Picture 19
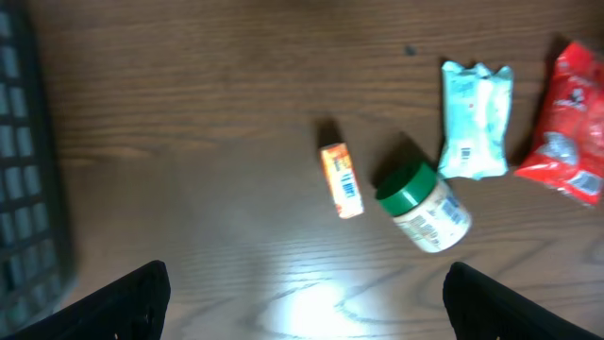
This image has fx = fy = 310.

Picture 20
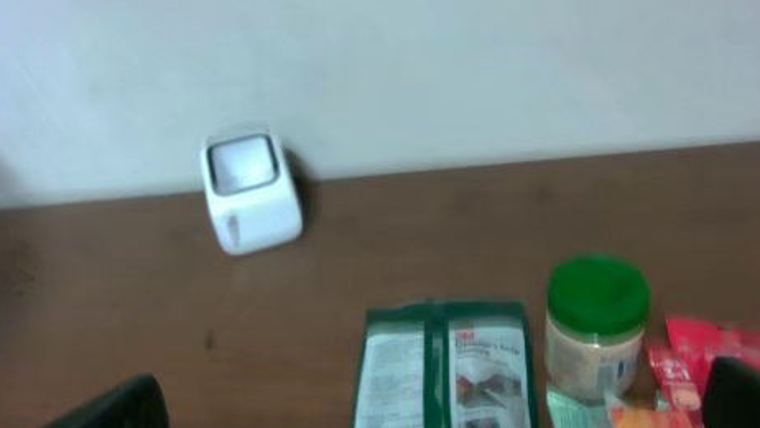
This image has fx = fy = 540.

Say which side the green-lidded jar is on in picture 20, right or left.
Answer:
Right
